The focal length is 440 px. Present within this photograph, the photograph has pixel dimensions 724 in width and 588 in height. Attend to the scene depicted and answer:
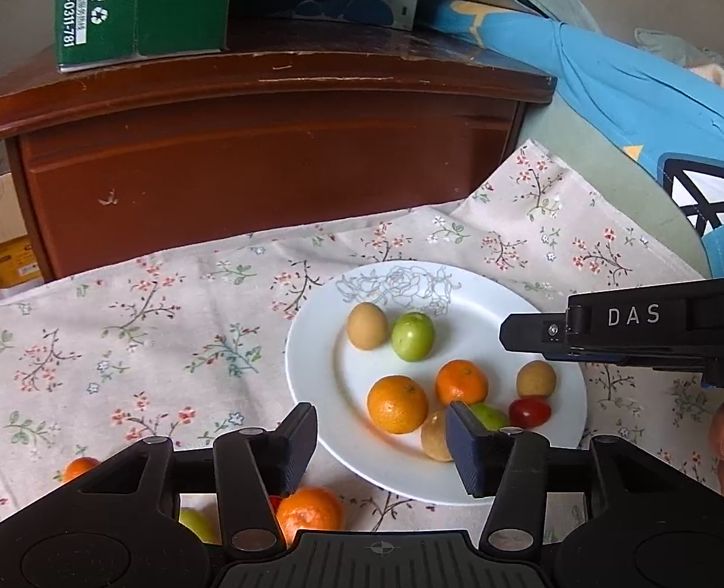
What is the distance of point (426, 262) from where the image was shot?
36.0 centimetres

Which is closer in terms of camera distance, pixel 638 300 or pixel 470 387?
pixel 638 300

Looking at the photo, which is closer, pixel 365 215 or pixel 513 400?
pixel 513 400

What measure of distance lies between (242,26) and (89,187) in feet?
0.75

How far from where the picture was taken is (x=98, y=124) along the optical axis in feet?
0.79

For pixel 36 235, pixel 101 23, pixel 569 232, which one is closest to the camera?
pixel 101 23

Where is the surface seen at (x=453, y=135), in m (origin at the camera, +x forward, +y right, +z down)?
(0.384, 0.084, -0.148)

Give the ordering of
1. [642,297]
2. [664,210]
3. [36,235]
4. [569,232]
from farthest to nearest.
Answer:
[569,232] > [664,210] > [36,235] > [642,297]

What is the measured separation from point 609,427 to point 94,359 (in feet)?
1.18

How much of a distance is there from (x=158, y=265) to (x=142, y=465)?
0.27 meters

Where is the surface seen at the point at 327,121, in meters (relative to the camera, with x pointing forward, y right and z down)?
(0.321, -0.028, -0.133)

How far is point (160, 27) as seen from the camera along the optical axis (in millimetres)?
213

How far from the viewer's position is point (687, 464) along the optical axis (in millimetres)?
241

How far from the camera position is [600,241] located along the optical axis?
0.35m

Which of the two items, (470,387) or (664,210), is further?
(664,210)

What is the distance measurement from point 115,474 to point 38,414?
0.711 feet

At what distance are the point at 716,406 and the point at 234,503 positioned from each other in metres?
0.38

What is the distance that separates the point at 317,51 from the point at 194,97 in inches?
3.49

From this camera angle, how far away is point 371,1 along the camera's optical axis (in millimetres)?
449

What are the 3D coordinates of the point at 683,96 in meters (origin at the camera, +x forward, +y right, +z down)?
(0.254, 0.253, -0.162)

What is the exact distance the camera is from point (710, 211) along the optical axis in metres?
0.26

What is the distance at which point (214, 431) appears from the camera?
0.776ft

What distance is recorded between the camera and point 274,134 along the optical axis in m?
0.31
